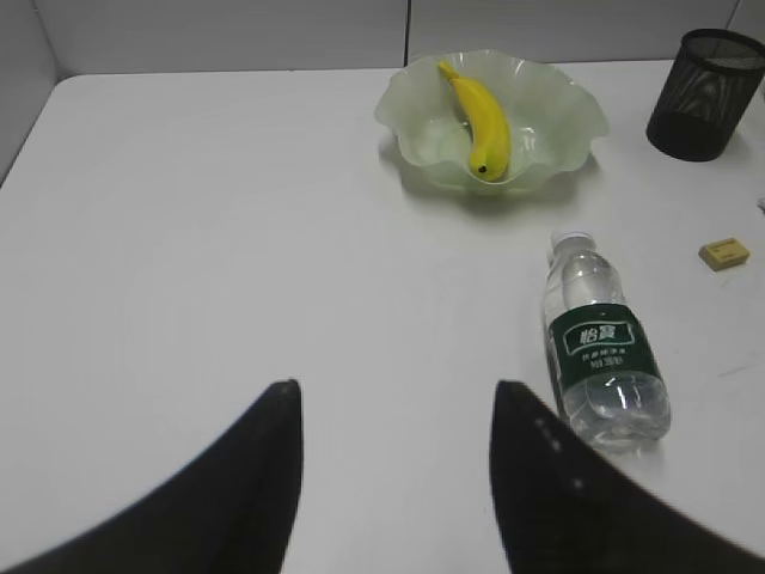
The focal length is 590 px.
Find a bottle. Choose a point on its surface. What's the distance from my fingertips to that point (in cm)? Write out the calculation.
Where the fingertips would meet: at (393, 420), depth ≈ 12.0 cm
Bottle: at (614, 400), depth ≈ 35.1 cm
Forward = object depth - fingertip depth = 35.1 - 12.0 = 23.1 cm
Right of the fingertips ≈ 13.6 cm
Down from the fingertips ≈ 4.8 cm
Straight-line distance = √(forward² + right² + down²) = √(23.1² + 13.6² + 4.8²) = 27.2 cm
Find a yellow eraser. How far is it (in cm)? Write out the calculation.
Location: (723, 254)
Edges: (703, 260), (744, 248)
Apparent size = √((744 - 703)² + (260 - 248)²) = 43 px
True size ≈ 3.4 cm
Depth = focal length · true size / apparent size = 590 · 3.4 / 43 = 46.7 cm
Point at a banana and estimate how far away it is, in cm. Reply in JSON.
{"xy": [490, 154], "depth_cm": 49.7}
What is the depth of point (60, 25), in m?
0.63
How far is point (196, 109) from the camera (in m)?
0.63
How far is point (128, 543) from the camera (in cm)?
6.6
